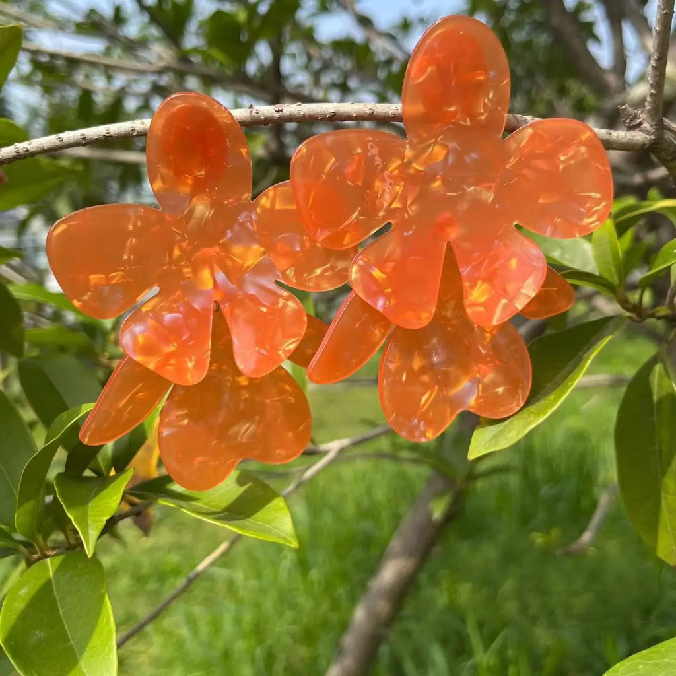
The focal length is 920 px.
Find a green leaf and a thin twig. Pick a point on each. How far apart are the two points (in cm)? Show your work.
Green leaf: at (230, 505), depth ~ 21.3 cm
Thin twig: at (231, 542), depth ~ 29.4 cm
Difference in the image plane ~ 2.8 cm
Depth difference = 29.4 - 21.3 = 8.1 cm
Total distance = sqrt(difference in the image plane**2 + depth difference**2) = sqrt(2.8**2 + 8.1**2) = 8.6 cm
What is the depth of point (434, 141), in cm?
18.5
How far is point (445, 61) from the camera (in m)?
0.180
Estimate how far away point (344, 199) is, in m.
0.184
